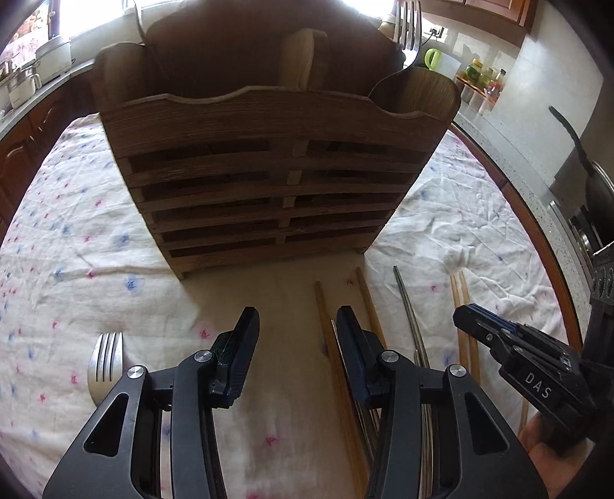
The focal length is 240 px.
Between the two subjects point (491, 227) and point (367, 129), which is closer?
point (367, 129)

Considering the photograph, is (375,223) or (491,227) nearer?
(375,223)

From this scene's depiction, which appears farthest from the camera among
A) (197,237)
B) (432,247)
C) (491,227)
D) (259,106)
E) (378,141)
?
(491,227)

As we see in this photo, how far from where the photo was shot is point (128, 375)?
0.062m

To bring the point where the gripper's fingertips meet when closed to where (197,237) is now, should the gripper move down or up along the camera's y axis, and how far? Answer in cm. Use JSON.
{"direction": "up", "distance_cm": 4.2}

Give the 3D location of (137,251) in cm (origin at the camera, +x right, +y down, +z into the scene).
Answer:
(-11.6, -0.1, 14.6)

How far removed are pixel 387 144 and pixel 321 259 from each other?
9.6 centimetres

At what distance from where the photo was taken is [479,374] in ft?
0.429

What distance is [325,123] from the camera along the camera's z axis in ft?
0.254

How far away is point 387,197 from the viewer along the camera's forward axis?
0.416ft

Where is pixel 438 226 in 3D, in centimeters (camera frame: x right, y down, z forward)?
(15.0, -2.7, 21.5)

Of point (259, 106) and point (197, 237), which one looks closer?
point (259, 106)

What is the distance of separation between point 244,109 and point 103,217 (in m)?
0.176

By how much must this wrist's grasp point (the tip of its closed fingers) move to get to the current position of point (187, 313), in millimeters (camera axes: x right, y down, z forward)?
(-66, 3, 1)

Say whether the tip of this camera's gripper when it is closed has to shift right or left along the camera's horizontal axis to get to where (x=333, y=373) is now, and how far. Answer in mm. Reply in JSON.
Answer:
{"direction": "right", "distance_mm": 23}

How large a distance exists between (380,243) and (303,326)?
9.7 centimetres

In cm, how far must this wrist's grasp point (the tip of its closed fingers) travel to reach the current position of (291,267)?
3.9

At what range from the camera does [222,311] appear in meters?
0.136

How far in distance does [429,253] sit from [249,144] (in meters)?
0.184

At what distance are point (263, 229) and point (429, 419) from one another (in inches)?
6.53

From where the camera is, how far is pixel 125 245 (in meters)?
0.146

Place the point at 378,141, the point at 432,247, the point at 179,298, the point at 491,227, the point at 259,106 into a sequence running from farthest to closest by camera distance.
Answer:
the point at 491,227
the point at 432,247
the point at 179,298
the point at 378,141
the point at 259,106

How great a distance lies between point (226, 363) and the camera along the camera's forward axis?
0.078 m

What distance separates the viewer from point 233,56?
0.275 feet

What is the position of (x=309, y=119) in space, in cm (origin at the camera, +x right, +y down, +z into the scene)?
(0.5, -4.7, 7.4)

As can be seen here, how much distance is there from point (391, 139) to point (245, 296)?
0.120m

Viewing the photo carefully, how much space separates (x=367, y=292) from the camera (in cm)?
15.7
